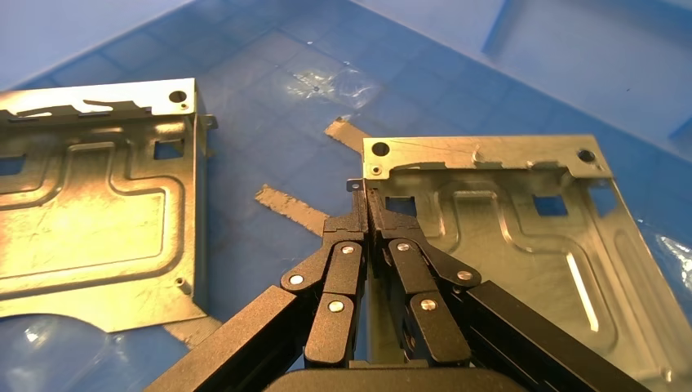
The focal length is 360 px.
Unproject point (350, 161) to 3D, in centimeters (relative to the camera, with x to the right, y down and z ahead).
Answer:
(0.1, -2.5, 23.0)

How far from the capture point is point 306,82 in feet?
0.866

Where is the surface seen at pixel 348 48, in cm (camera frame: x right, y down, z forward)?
(0.0, -12.3, 28.8)

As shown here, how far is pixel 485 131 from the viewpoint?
0.253 metres

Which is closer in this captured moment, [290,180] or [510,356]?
[510,356]

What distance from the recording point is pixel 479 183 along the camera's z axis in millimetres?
190

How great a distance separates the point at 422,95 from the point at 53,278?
249mm

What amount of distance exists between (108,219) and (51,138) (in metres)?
0.069

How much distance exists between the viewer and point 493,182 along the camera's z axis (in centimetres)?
19.0

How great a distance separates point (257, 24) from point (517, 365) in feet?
0.996

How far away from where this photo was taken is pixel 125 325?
0.165 m

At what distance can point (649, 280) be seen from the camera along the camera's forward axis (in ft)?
0.528

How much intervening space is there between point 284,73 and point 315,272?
0.205 metres

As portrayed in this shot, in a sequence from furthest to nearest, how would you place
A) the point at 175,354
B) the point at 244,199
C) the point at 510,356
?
the point at 244,199
the point at 175,354
the point at 510,356

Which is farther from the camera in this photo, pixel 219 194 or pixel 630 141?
pixel 630 141

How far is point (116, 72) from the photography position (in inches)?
10.08

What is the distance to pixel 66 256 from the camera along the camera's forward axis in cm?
17.7

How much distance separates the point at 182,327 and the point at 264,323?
4.26 inches

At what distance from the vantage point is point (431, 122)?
0.253m

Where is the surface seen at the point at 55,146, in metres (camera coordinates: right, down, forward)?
(-0.171, -0.031, 0.206)

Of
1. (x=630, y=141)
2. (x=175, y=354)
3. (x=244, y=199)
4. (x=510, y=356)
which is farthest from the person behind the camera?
(x=630, y=141)

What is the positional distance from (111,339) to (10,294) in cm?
5.4

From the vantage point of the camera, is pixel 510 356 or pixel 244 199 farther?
pixel 244 199
